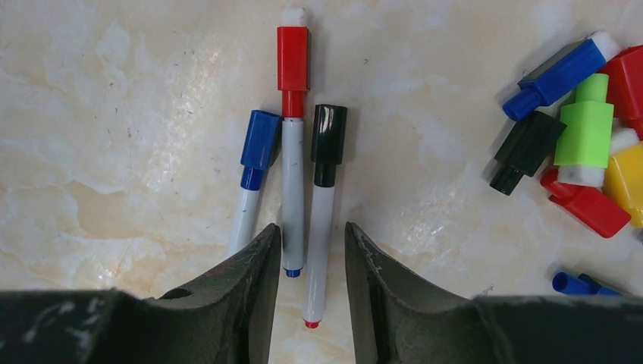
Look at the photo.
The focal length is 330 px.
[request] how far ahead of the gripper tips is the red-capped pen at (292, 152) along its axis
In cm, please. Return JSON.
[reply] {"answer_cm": 1.8}
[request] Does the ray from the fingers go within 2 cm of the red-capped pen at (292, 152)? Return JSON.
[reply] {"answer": false}
